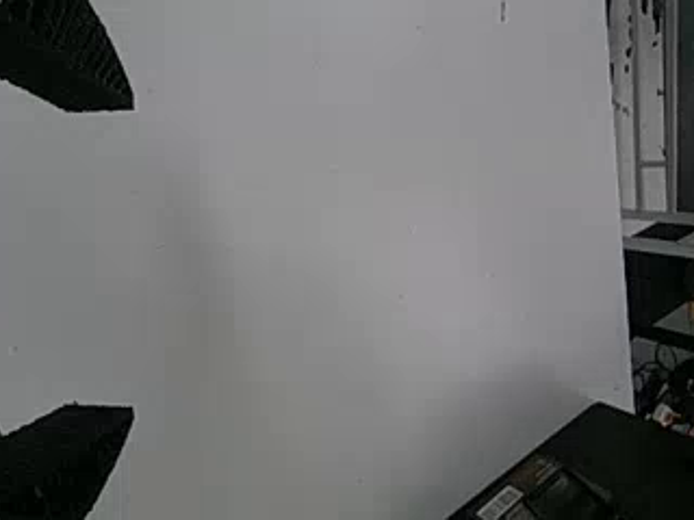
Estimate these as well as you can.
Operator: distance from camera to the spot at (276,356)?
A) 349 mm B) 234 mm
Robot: A
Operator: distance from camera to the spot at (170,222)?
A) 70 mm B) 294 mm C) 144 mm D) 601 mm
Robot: B
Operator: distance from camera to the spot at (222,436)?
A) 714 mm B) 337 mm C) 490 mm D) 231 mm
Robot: B
